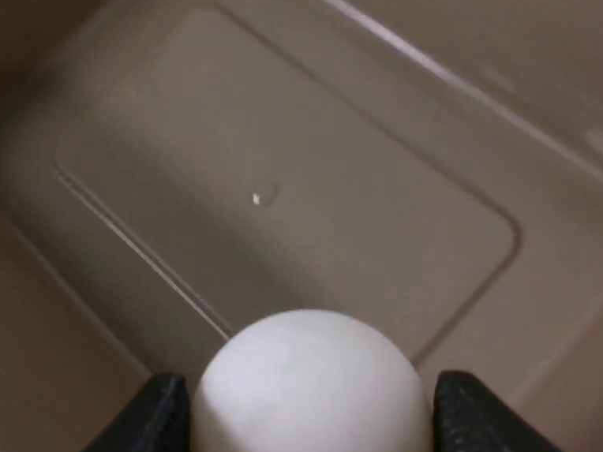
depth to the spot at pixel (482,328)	24.7 centimetres
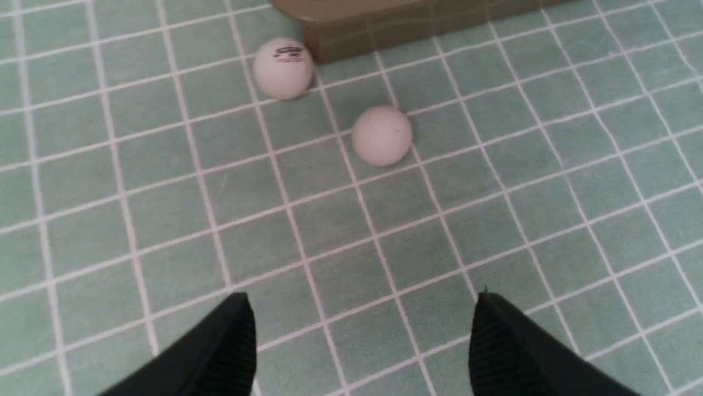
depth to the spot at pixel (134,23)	36.4 centimetres
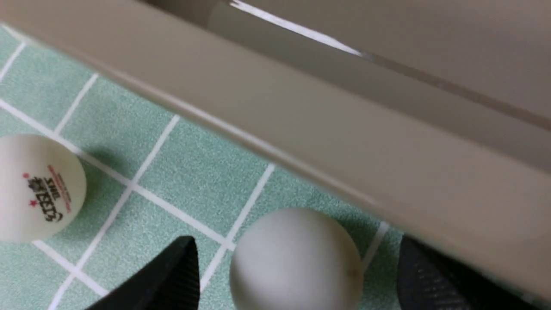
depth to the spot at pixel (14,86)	18.8 centimetres
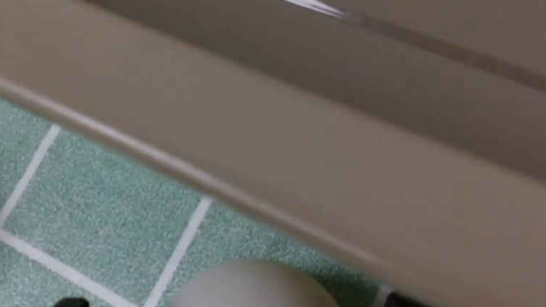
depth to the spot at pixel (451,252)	6.5 centimetres
